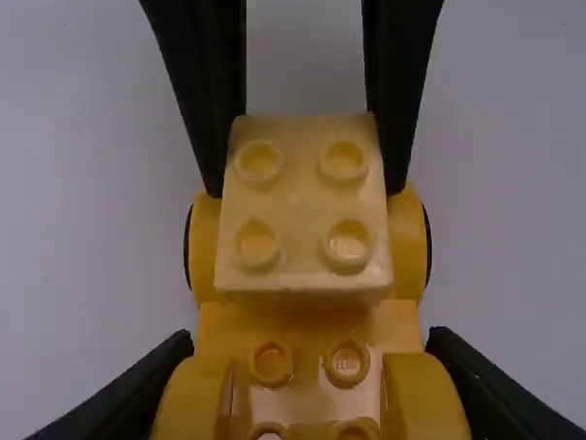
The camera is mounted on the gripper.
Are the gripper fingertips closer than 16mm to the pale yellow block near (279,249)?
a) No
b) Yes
a) No
